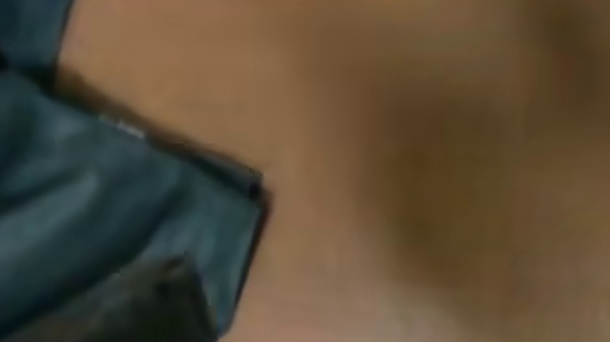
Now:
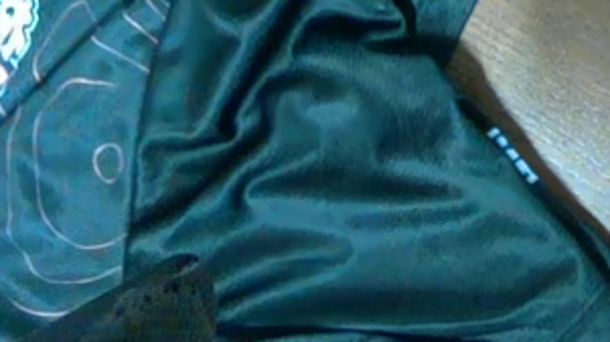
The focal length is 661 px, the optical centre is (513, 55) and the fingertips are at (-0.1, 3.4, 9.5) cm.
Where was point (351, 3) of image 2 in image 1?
out of view
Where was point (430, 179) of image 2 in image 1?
[45, 175]
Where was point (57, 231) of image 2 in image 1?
out of view
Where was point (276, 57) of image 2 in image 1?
out of view
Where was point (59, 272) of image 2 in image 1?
out of view
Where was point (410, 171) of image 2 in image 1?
[25, 178]
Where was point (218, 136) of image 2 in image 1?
out of view
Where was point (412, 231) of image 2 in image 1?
[41, 227]
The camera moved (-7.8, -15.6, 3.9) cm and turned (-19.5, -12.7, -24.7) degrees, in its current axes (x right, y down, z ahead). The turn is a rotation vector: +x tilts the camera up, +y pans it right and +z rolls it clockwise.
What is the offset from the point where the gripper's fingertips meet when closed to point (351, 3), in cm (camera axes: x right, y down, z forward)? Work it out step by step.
Same point in image 1: out of view, so can't triangulate
Depth ≈ 24.1 cm
Right of the camera = (x - centre x) · depth / focal length = (351 - 513) · 24.1 / 661 = -5.9 cm
Down from the camera = (y - centre y) · depth / focal length = (3 - 55) · 24.1 / 661 = -1.9 cm
From the fingertips = (right, down, depth) - fingertips = (-5.9, -1.9, 24.1) - (-0.1, 3.4, 9.5) = (-5.8, -5.3, 14.6) cm
Between the fingers? no
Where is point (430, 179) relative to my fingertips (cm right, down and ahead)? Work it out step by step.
Same point in image 1: (45, 175)
Lens distortion: small
Without the rotation = (45, 175) rotated by (19.5, 12.7, 24.7) degrees = (260, -209)
Shift in y = -209 - 179 = -388 px
Pixels from centre = -209 - 55 = -264 px
Depth = (focal length · move down - pixels from centre · move ahead) / shift = (661 · (-15.6) - (-264) · 3.9) / (-388) = (-10311.6 - (-1029.6)) / (-388) = -9282 / (-388) = 23.9 cm
Right of the camera = (x - centre x) · depth / focal length = (430 - 513) · 23.9 / 661 = -3.0 cm
Down from the camera = (y - centre y) · depth / focal length = (179 - 55) · 23.9 / 661 = 4.5 cm
From the fingertips = (right, down, depth) - fingertips = (-3.0, 4.5, 23.9) - (-0.1, 3.4, 9.5) = (-2.9, 1.1, 14.4) cm
Between the fingers? no
